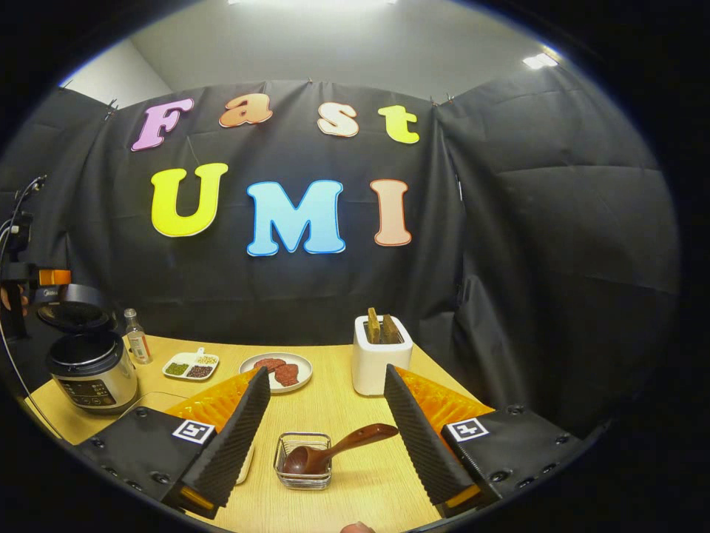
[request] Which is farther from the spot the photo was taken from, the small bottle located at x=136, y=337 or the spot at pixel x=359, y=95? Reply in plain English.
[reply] Comparing how far the small bottle located at x=136, y=337 and the spot at pixel x=359, y=95 are from the camera, the farther is the spot at pixel x=359, y=95.
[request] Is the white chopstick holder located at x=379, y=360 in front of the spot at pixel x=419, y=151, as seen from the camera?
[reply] Yes.
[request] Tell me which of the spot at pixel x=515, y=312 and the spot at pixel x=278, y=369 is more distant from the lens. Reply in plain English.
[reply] For the spot at pixel x=515, y=312 versus the spot at pixel x=278, y=369, the deeper object is the spot at pixel x=515, y=312.
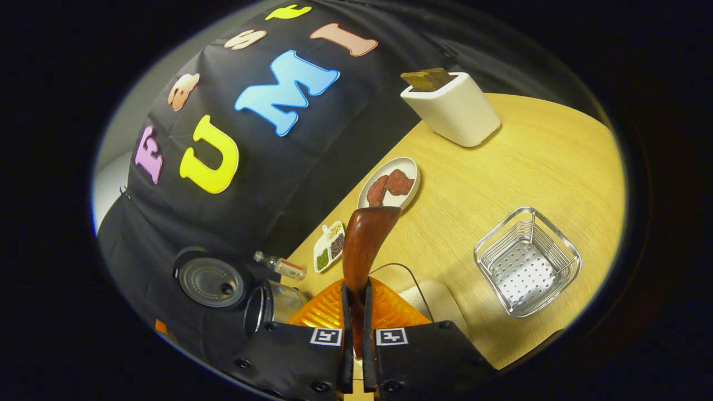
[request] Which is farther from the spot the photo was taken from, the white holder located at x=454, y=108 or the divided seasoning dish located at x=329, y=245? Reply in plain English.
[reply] Comparing how far the white holder located at x=454, y=108 and the divided seasoning dish located at x=329, y=245 are from the camera, the farther is the divided seasoning dish.
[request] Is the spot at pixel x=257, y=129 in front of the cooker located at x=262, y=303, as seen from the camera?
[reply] No.
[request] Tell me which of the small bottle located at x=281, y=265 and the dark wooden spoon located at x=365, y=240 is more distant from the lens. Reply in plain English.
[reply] For the small bottle located at x=281, y=265 versus the dark wooden spoon located at x=365, y=240, the deeper object is the small bottle.
